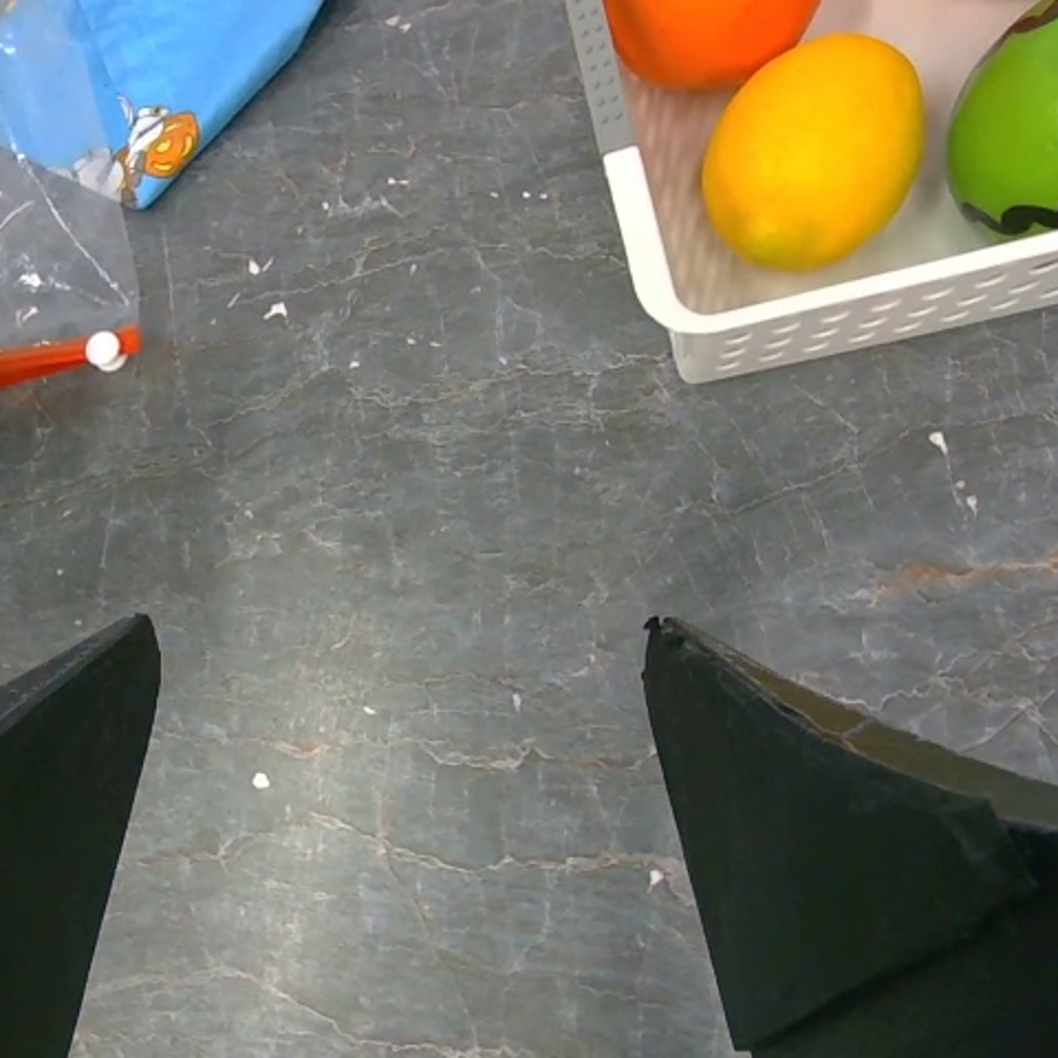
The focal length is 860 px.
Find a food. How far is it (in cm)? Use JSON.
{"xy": [812, 164], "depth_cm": 26.6}
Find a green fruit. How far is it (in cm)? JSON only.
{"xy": [1032, 122], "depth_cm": 24.6}
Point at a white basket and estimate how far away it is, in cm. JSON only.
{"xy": [929, 276], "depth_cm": 23.5}
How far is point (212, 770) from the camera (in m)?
0.360
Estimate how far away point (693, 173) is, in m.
0.338
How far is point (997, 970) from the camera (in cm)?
6.2
